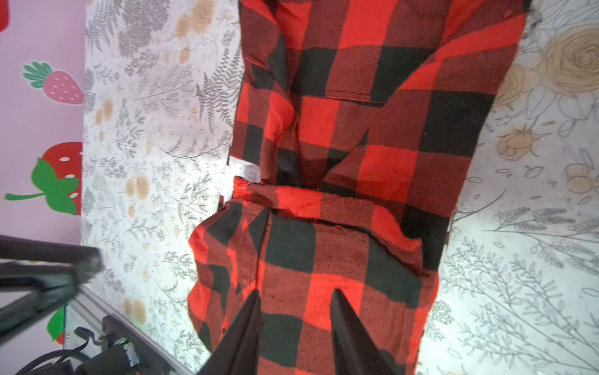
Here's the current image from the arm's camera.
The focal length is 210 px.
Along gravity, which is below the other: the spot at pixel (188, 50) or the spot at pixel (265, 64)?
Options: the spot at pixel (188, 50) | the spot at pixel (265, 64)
the spot at pixel (188, 50)
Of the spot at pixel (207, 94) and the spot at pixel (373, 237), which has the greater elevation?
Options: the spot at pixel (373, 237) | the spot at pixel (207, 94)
the spot at pixel (373, 237)
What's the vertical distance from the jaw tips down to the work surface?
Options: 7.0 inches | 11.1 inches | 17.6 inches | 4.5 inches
4.5 inches
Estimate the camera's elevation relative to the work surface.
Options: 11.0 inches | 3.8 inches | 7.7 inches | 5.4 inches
7.7 inches
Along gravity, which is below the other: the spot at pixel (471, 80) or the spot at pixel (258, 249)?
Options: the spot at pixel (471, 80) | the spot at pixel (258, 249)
the spot at pixel (471, 80)
